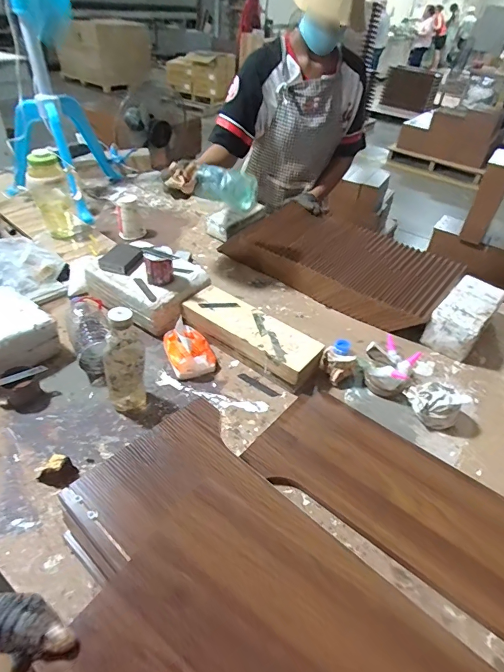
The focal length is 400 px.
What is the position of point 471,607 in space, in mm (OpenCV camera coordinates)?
(324, 400, 592)

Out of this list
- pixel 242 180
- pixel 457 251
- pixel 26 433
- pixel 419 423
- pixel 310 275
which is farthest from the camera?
pixel 457 251

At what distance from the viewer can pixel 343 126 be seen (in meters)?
1.342

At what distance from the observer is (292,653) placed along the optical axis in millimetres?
409

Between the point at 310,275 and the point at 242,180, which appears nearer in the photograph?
the point at 242,180

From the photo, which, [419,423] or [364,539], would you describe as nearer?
[364,539]

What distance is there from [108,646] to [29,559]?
232 millimetres

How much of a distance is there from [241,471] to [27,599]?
289 millimetres

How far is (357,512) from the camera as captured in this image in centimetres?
67.9

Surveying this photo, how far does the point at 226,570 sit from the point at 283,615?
7.8cm

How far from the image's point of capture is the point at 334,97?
1.259 metres

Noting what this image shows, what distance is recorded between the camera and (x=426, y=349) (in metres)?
0.973

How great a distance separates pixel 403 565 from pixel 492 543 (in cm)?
14.4

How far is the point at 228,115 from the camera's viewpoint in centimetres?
118.7

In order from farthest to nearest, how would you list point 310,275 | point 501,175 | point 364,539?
point 501,175 → point 310,275 → point 364,539

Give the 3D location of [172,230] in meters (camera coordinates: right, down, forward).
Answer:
(-0.263, -0.351, 1.335)

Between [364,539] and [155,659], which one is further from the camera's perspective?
[364,539]

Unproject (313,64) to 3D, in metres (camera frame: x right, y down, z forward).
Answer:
(0.187, -0.826, 1.220)

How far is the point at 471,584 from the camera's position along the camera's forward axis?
605 mm

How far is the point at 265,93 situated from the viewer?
1.217 metres

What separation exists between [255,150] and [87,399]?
1.019 m

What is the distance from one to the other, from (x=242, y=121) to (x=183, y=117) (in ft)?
3.441

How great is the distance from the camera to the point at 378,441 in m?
0.777
